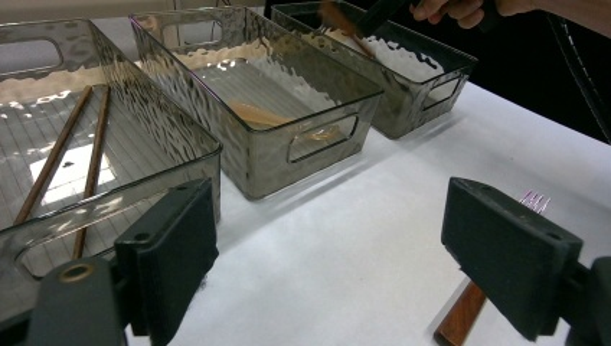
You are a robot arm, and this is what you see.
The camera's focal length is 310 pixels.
How far does the surface at 496,218 lie from the point of view of this shot, in cm? Roughly is fine. 7
The surface at 523,123 and the surface at 350,124: distance, in cm? Roughly is fine. 32
the depth at the surface at 489,309, in cm? Roughly is fine. 23
For this image, is the camera closer to the surface at 350,124 or not, when compared with the surface at 523,123? yes
